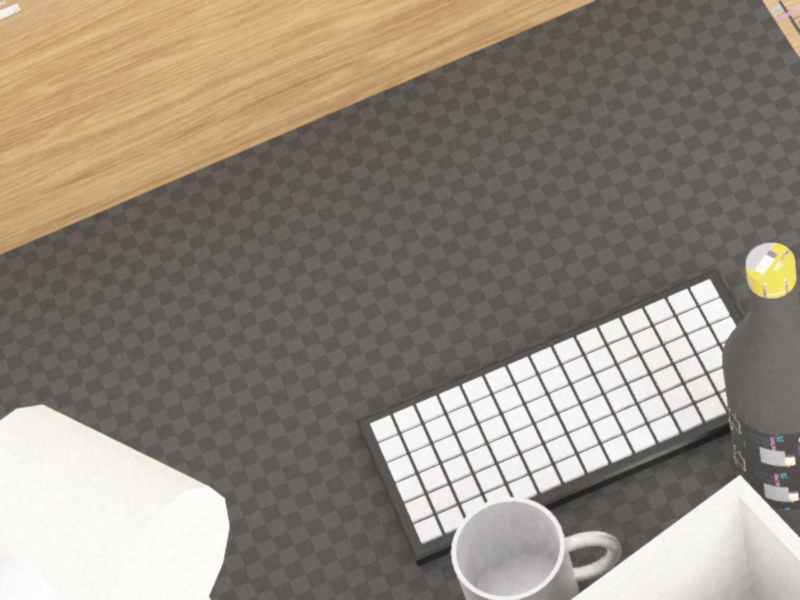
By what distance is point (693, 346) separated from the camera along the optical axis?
1.740 meters

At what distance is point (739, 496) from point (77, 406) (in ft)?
1.923

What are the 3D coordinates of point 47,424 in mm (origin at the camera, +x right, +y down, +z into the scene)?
(-191, 67, 1248)

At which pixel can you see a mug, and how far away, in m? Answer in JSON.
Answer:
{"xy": [523, 553], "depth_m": 1.685}

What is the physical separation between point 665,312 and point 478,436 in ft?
0.567

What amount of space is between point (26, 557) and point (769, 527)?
1.669 feet

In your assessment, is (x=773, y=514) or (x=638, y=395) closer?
(x=773, y=514)

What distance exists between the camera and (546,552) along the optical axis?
5.498 feet

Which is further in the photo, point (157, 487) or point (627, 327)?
point (627, 327)

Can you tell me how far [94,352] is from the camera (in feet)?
6.095

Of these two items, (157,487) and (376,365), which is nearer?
(157,487)

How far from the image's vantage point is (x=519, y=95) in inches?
75.44

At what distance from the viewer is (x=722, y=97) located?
1.876 metres

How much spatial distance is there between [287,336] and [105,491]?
63.2 centimetres

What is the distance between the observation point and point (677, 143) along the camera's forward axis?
1860mm

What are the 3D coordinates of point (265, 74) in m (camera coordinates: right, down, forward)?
(-0.109, -0.183, 1.876)

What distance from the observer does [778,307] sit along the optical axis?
1445 mm

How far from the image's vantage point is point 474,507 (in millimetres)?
1699
